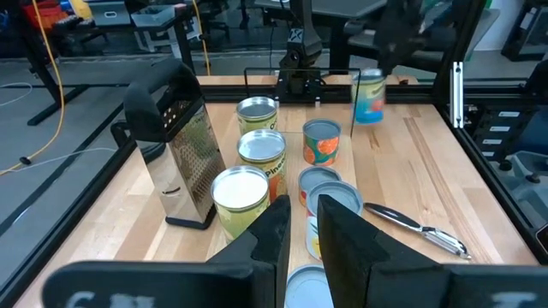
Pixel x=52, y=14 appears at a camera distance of 183.3 cm.
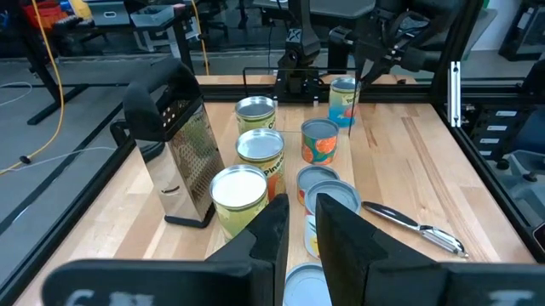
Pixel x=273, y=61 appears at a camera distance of 312.8 cm.
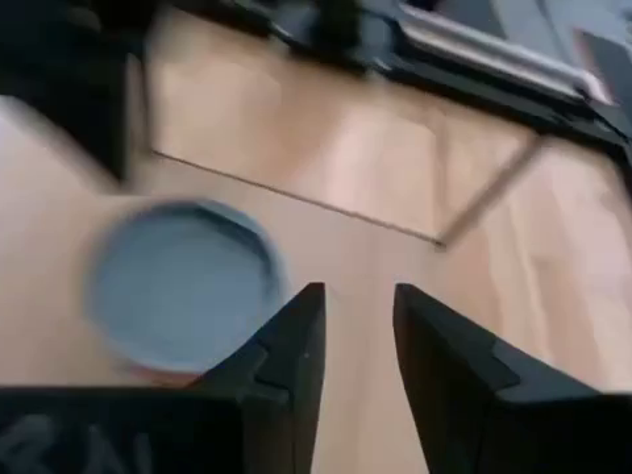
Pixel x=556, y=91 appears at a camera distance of 53.1 cm.
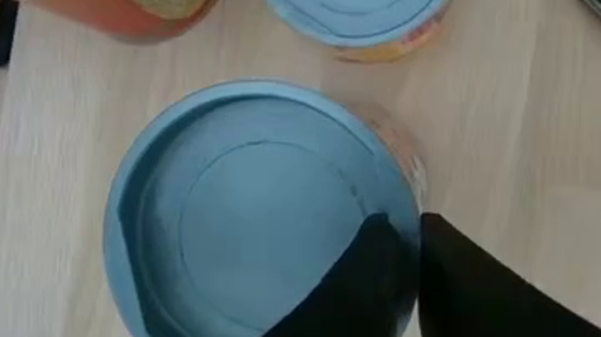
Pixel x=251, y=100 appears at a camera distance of 11.0 cm.
